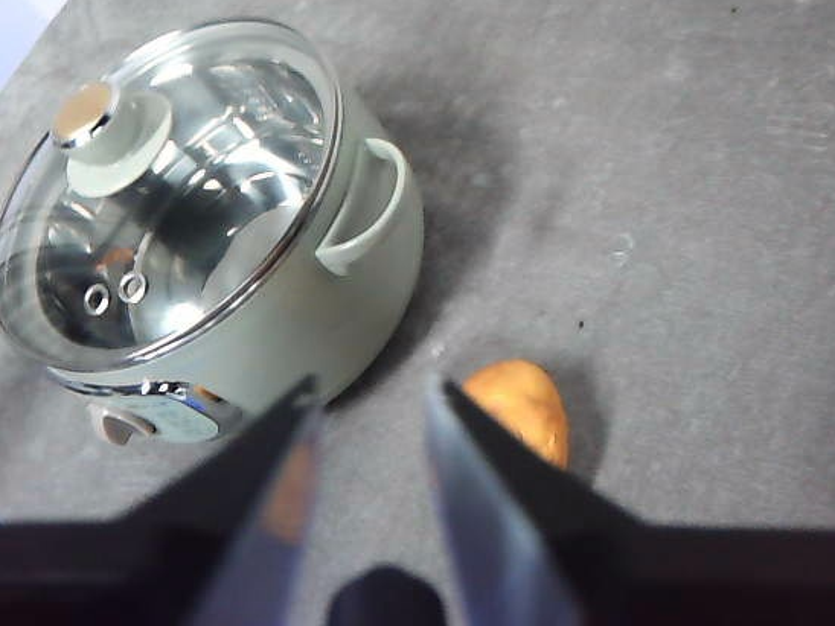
What's the left-right separation from the fingertips to the orange-brown potato?
Approximately 68 mm right.
What is the depth gap between the gripper fingertips and the pot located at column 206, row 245, along the approach direction only?
366 mm or so.
Distance of the lid from the lens?
493 mm, roughly.
